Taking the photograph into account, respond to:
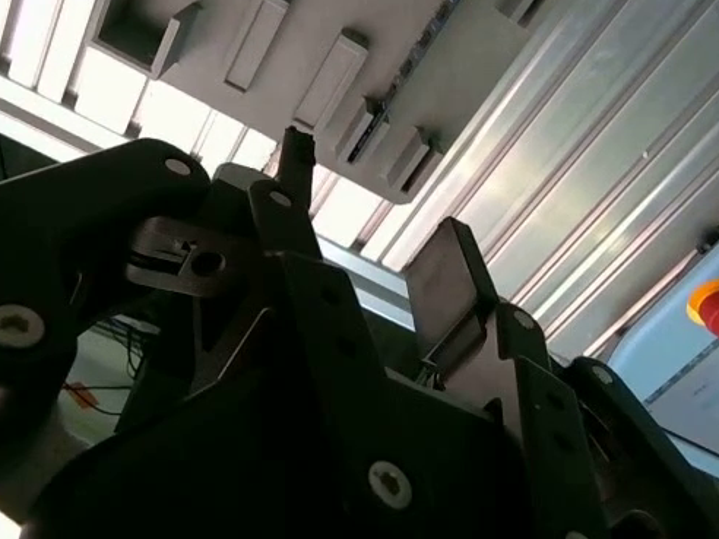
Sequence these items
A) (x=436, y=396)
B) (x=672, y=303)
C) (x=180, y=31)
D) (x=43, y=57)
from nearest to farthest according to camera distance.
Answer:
(x=436, y=396) < (x=180, y=31) < (x=43, y=57) < (x=672, y=303)

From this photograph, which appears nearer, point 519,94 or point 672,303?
point 519,94

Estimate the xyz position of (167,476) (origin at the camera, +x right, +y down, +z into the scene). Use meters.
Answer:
(-0.021, 0.023, 0.063)

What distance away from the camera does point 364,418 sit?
0.074 meters

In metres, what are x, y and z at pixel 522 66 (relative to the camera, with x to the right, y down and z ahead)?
(0.091, -0.114, 0.324)

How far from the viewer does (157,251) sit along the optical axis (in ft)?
0.339

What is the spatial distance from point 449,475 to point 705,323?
35.1 centimetres

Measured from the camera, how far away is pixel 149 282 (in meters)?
0.105

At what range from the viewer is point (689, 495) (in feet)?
0.332

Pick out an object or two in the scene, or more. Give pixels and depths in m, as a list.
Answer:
- ram [447,15]: 0.292 m

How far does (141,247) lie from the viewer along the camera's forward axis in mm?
102

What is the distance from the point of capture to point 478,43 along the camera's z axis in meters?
0.308

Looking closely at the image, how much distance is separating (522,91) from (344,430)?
0.303m

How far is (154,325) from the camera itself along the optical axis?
119.6 cm

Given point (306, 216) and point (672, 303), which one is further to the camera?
point (672, 303)

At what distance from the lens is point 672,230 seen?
1.262 ft

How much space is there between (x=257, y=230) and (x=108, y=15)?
224 millimetres

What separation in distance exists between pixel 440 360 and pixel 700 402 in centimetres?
38.4
